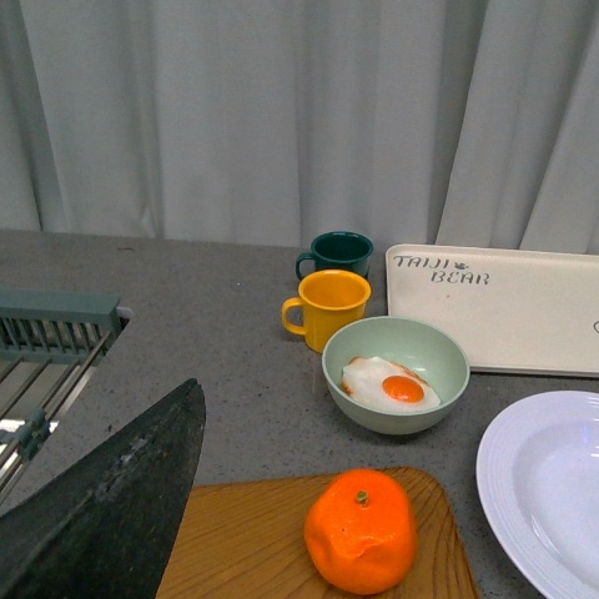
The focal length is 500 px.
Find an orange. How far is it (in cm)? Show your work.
Position in the image: (361, 530)
Edge pixels: (305, 531), (417, 531)
Apparent size = 417 − 305 = 112 px
True size ≈ 7.1 cm
Distance = focal length × true size / apparent size = 500 × 7.1 / 112 = 31.7 cm
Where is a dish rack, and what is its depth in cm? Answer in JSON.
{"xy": [26, 362], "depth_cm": 59.7}
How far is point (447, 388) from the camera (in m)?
0.465
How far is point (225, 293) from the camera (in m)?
0.636
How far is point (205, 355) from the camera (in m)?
0.531
